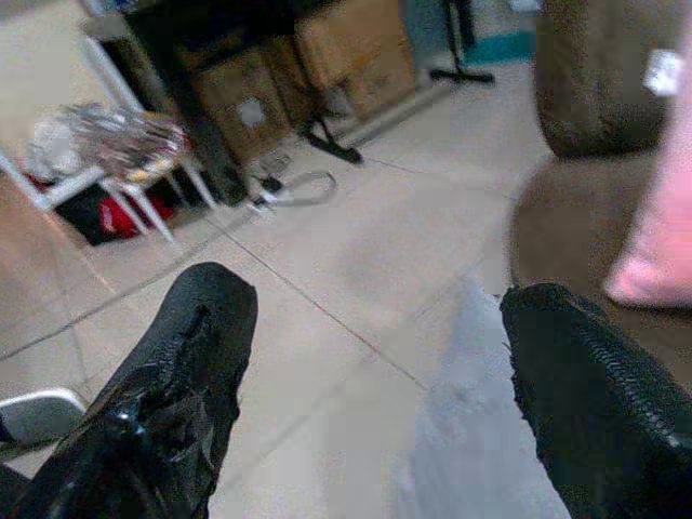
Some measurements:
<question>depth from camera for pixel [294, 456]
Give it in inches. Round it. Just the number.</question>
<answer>32</answer>
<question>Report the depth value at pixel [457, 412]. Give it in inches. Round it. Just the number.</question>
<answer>17</answer>
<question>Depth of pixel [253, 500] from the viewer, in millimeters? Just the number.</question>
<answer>779</answer>
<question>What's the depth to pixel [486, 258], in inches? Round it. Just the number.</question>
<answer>40</answer>
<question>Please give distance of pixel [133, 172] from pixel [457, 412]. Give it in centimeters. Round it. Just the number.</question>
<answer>132</answer>
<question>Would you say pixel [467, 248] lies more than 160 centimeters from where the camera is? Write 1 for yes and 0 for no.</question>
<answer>0</answer>
